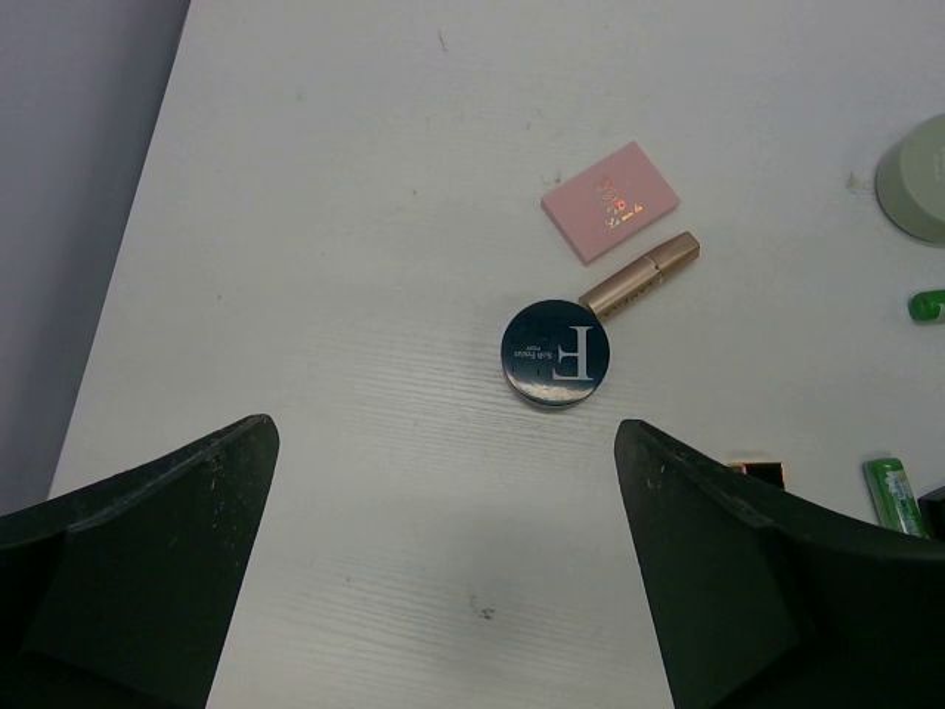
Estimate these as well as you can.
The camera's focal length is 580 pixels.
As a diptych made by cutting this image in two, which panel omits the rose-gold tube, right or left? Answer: left
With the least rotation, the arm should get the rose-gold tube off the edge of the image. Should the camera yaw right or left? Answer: left
